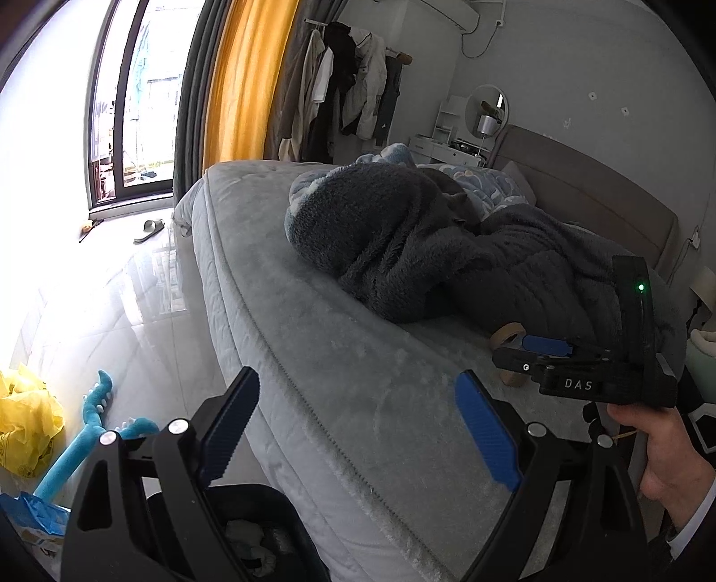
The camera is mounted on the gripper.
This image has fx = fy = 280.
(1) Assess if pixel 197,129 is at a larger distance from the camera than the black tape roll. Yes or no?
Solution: not in view
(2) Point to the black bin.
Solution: 268,497
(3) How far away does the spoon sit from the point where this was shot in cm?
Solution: not in view
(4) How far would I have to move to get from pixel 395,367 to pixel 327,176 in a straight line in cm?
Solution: 24.1 cm
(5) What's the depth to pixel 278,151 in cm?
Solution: 153.7 cm
